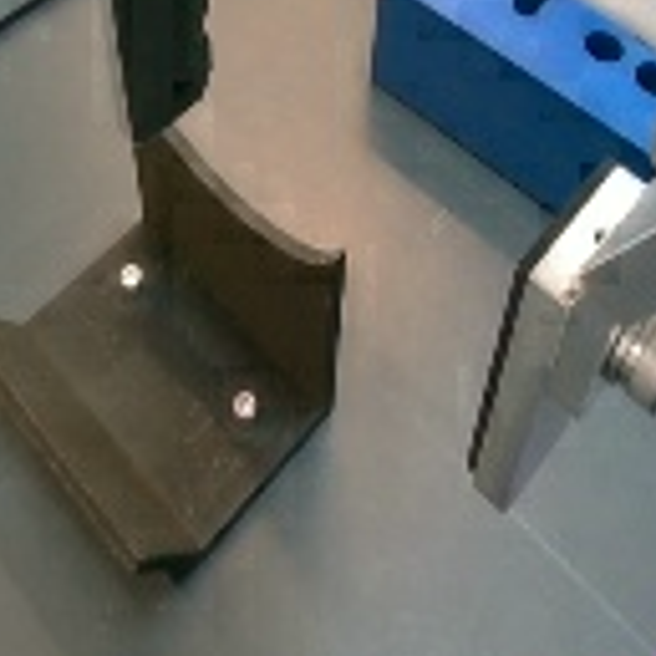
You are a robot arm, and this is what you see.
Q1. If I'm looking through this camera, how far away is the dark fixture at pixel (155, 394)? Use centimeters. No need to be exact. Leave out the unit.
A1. 33

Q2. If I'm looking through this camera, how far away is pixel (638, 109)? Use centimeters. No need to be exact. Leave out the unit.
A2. 37

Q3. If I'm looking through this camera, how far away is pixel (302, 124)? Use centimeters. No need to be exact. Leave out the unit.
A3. 43

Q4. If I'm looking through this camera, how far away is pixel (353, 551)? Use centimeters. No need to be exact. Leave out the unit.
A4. 31

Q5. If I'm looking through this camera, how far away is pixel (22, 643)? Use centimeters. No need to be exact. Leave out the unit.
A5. 29

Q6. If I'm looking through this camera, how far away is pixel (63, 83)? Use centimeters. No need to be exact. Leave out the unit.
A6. 44

